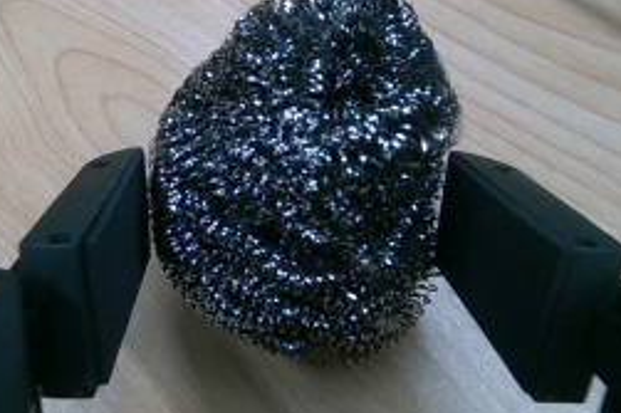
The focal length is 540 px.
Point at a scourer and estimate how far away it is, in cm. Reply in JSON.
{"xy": [310, 119], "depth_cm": 7.3}
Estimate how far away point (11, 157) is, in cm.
13.5
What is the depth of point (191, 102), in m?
0.084
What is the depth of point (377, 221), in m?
0.076
